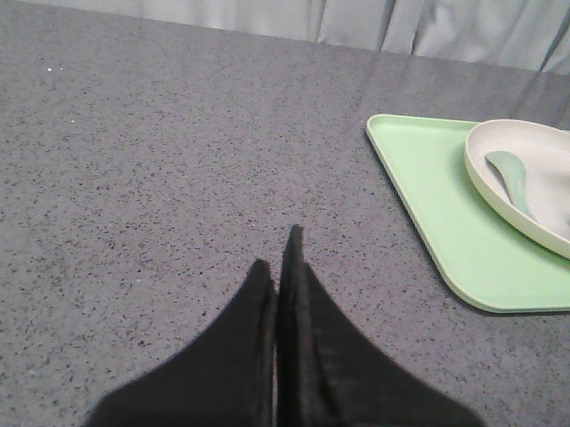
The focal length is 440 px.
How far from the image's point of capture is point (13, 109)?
0.406 meters

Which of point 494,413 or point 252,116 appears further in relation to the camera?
point 252,116

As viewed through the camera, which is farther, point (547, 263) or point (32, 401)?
point (547, 263)

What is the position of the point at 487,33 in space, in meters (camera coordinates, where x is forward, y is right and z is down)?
(0.727, 0.333, -0.265)

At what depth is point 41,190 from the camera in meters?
0.335

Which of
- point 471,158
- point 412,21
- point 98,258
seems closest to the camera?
point 98,258

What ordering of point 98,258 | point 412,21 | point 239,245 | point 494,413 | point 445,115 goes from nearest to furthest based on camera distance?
point 494,413, point 98,258, point 239,245, point 445,115, point 412,21

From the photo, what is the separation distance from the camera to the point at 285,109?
508 millimetres

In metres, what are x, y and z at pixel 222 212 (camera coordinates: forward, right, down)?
(0.355, -0.052, 0.015)

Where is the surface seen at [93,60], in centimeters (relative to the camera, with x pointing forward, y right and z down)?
(50.7, -22.2, -15.4)

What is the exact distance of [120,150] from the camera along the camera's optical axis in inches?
15.38

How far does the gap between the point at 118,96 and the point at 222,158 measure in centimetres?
14.1

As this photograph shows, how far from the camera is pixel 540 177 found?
49.3cm

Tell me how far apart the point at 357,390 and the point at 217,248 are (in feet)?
0.880

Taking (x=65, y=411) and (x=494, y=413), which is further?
(x=494, y=413)

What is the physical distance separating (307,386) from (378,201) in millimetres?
348

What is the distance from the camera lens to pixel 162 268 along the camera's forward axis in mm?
302

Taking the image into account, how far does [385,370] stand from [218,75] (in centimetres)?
51.2

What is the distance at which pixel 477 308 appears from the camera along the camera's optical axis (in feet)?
1.083

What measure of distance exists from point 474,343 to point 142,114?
35.8 centimetres

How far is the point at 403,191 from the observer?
15.94 inches

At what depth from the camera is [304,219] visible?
1.206ft
